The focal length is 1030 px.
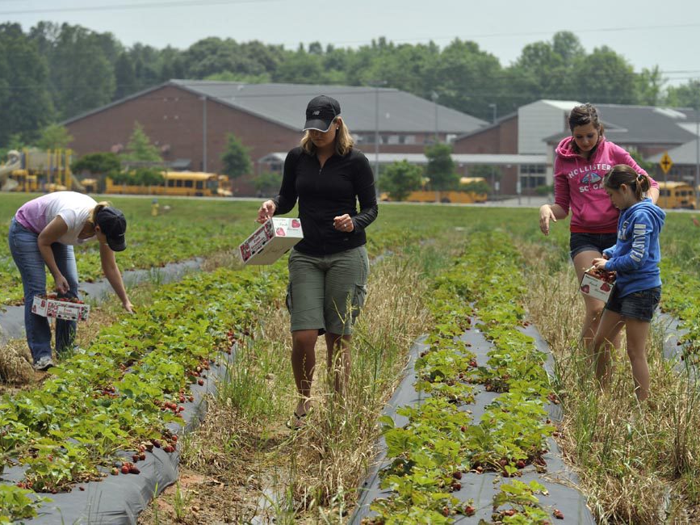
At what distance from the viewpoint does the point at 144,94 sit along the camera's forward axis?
70.5 m

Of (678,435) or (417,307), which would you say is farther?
(417,307)

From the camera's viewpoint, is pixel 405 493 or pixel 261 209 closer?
pixel 405 493

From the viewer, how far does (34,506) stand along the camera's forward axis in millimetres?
4292

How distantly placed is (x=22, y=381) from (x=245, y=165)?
56718 millimetres

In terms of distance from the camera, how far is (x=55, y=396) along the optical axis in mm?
5637

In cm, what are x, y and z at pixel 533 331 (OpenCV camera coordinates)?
(161, 61, 904)

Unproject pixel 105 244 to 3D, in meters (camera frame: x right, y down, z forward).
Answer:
(-1.80, -0.13, 7.61)

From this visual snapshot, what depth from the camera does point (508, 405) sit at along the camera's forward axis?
5.72 metres

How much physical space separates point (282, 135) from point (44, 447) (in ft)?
208

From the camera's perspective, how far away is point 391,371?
717 centimetres

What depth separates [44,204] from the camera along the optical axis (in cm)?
778

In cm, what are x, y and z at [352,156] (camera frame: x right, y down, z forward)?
(1, -65, 631)

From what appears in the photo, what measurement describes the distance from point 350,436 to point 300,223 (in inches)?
55.1

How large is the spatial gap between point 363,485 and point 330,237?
166 cm

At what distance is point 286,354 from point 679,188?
51778mm

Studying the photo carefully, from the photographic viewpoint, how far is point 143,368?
6.38 m

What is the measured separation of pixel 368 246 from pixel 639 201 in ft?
34.1

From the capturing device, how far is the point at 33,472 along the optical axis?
4.65 m

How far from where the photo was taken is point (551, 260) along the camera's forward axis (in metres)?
14.8

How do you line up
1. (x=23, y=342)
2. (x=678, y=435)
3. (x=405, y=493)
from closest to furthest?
(x=405, y=493) < (x=678, y=435) < (x=23, y=342)

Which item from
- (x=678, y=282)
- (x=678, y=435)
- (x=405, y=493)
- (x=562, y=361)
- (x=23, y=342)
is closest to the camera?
(x=405, y=493)

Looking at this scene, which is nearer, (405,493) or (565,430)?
(405,493)
